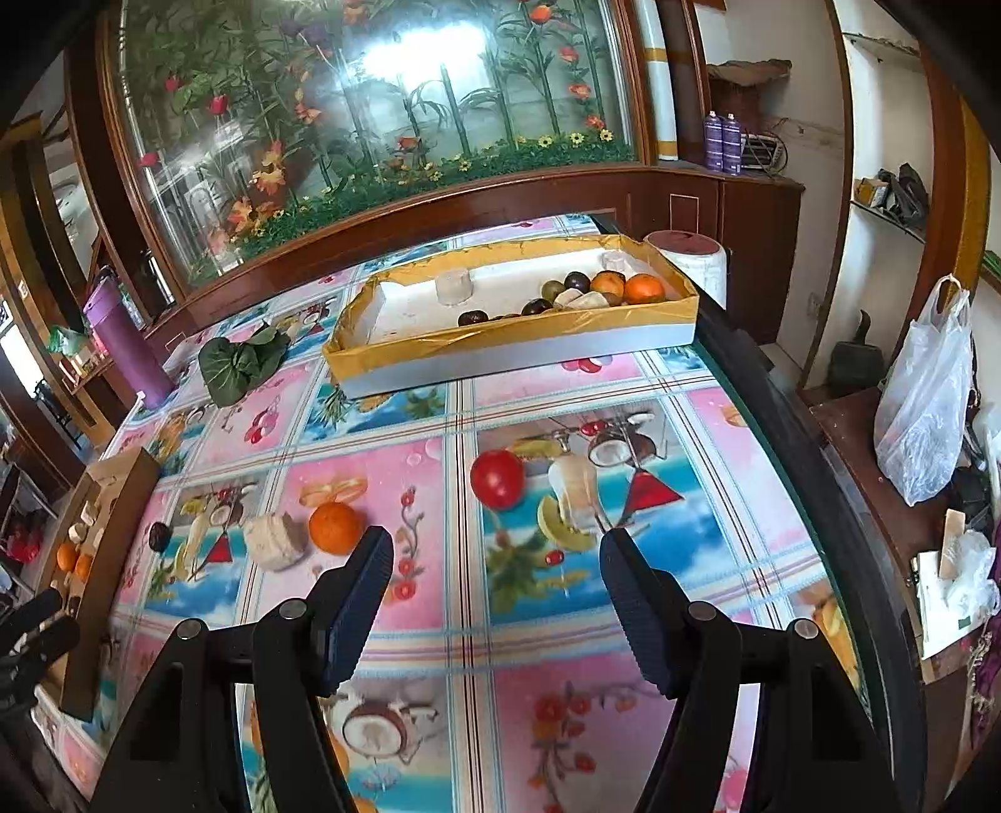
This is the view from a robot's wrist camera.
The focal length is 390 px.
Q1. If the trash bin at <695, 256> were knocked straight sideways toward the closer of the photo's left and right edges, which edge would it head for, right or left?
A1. Right.

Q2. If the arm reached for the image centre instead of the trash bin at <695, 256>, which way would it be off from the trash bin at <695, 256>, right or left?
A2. Left.

